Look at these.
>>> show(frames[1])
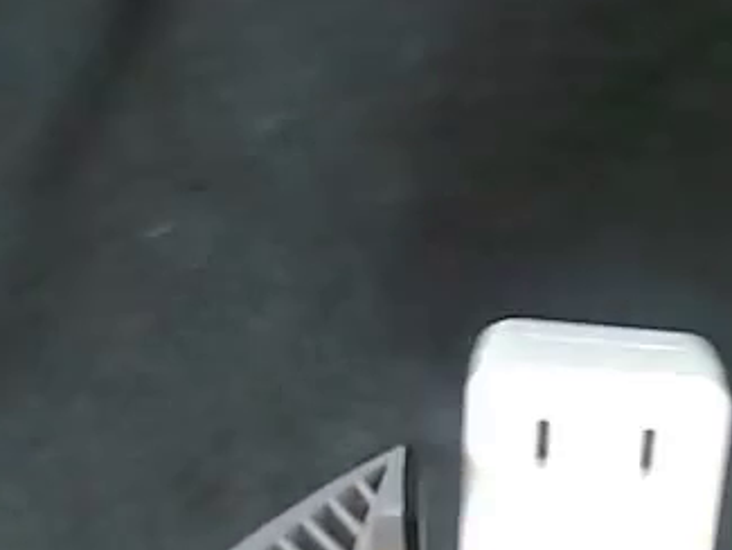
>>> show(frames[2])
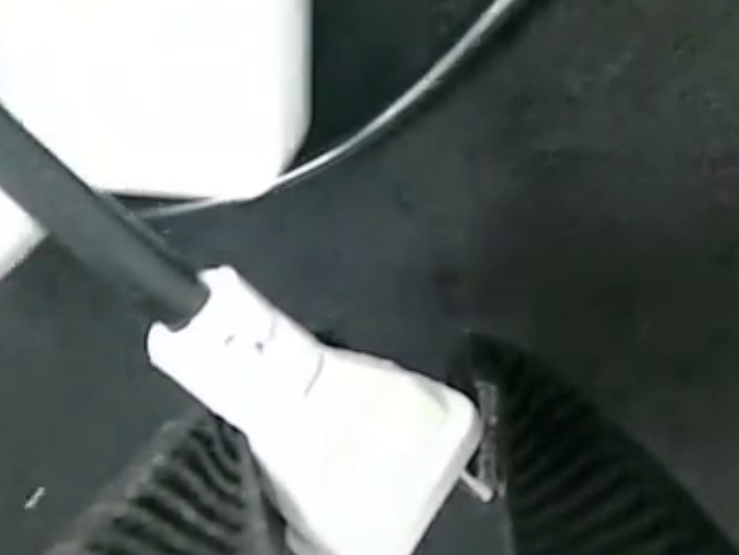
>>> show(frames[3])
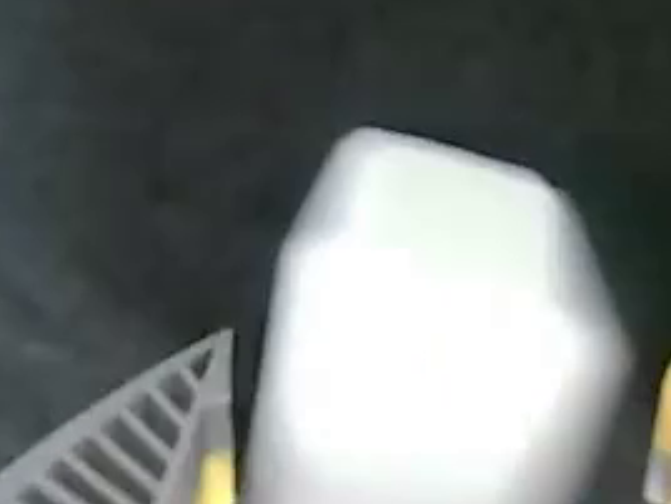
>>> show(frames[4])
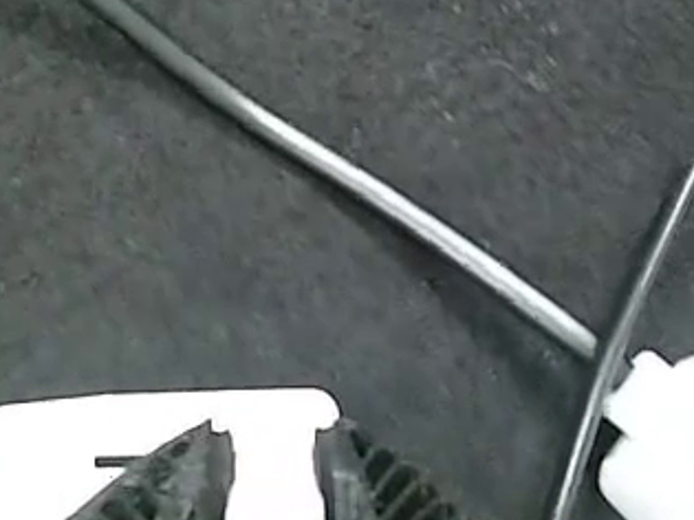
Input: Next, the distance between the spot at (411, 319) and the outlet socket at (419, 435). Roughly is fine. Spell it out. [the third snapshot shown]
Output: One centimetre.
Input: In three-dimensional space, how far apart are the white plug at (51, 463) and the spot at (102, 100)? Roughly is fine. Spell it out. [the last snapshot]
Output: Six centimetres.
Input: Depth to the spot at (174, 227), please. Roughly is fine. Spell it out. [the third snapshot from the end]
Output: Thirteen centimetres.
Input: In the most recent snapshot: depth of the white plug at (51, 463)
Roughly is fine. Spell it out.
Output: Thirteen centimetres.
